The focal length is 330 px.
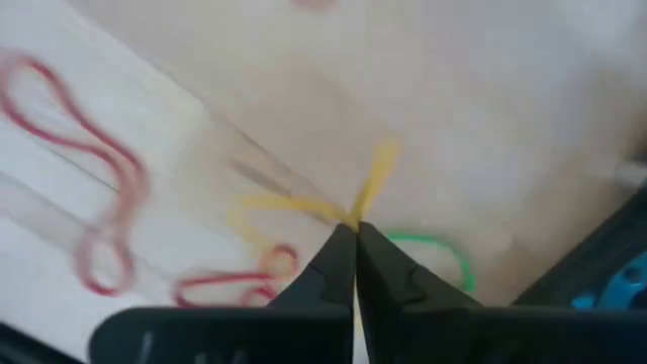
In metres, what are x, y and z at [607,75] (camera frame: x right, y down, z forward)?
(0.143, -0.054, 0.162)

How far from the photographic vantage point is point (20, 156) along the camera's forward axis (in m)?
0.166

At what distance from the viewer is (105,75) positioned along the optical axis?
15.6 cm

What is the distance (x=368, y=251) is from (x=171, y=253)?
14.3 centimetres

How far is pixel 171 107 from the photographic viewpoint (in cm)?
16.1

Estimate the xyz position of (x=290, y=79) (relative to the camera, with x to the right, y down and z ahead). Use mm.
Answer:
(-15, -50, 159)

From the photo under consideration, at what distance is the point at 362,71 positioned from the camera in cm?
15.8

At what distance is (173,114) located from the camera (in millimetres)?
162

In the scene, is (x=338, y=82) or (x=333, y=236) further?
(x=338, y=82)

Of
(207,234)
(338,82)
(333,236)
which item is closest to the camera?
(333,236)

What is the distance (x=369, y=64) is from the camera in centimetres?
15.8

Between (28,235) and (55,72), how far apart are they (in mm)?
92

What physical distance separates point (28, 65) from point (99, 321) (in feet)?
0.481

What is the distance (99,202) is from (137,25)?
94mm

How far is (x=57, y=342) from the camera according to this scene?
0.663ft

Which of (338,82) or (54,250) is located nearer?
(338,82)

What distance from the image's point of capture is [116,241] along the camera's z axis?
0.182m

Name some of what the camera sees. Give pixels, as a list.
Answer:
- yellow rubber band (376, 175)
- green band (445, 246)
